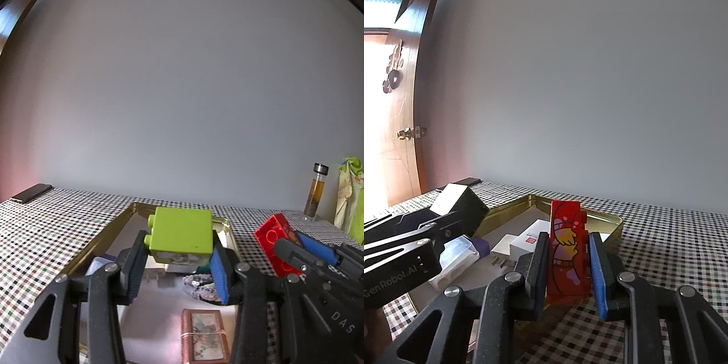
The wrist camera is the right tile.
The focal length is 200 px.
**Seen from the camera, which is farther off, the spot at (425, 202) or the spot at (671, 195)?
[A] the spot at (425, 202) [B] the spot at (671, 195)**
[A] the spot at (425, 202)

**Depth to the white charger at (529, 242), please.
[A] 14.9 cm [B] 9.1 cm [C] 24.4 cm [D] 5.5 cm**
[C] 24.4 cm

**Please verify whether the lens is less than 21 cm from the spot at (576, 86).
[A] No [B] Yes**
[A] No

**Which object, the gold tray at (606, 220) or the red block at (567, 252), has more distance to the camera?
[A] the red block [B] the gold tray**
[B] the gold tray

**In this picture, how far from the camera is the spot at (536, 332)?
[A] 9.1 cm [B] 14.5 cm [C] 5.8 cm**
[B] 14.5 cm

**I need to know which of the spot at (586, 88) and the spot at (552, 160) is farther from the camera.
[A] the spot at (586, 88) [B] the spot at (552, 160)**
[B] the spot at (552, 160)

